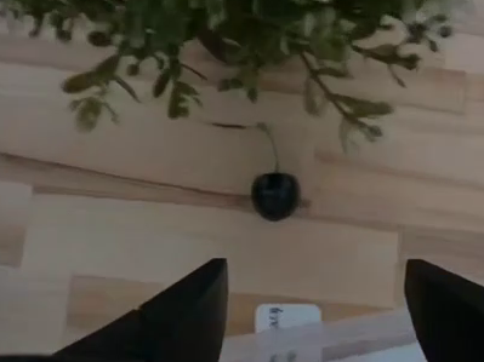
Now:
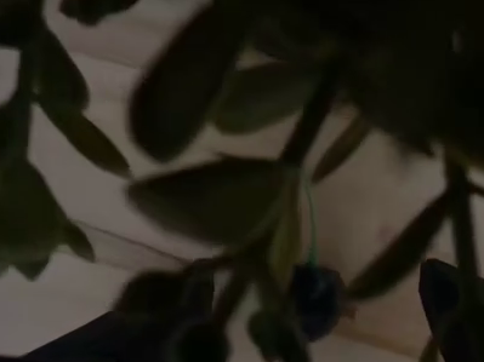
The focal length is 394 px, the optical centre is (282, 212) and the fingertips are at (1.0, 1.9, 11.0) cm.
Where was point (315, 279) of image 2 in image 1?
[282, 182]
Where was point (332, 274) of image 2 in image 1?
[293, 177]
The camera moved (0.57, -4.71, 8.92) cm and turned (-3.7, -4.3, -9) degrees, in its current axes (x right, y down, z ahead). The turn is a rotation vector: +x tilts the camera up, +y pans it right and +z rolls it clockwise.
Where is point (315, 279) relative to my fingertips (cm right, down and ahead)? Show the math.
Match in image 1: (282, 182)
Lens distortion: small
Corrected for the turn = (282, 182) rotated by (3.7, 4.3, 9) degrees = (318, 159)
Shift in y = 159 - 279 = -120 px
Pixels from centre = 159 - 212 = -53 px
Depth = (focal length × move down - pixels from centre × move ahead) / shift = (394 × (-4.71) - (-53) × 8.92) / (-120) = (-1855.74 - (-472.76)) / (-120) = -1382.98 / (-120) = 11.5 cm
Right of the camera = (x - centre x) × depth / focal length = (315 - 282) × 11.5 / 394 = 1.0 cm
Down from the camera = (y - centre y) × depth / focal length = (279 - 212) × 11.5 / 394 = 2.0 cm
Offset = (right, down, depth) - fingertips = (1.0, 2.0, 11.5) - (1.0, 1.9, 11.0) = (0.0, 0.1, 0.5) cm
If I closed now, would that point be between the fingertips? maybe
